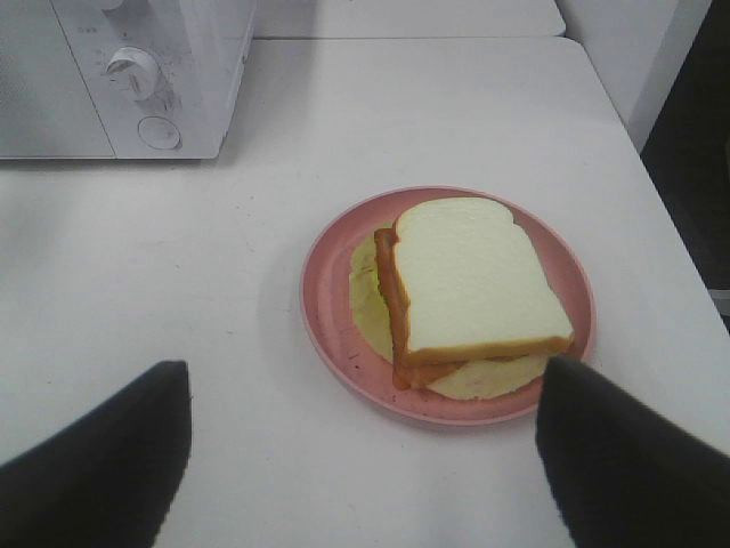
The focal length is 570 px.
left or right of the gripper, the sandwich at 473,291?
Right
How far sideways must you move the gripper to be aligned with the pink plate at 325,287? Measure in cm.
Left 2.4cm
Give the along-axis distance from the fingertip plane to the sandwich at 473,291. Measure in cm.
24.1cm
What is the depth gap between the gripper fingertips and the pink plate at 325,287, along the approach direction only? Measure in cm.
29.4cm
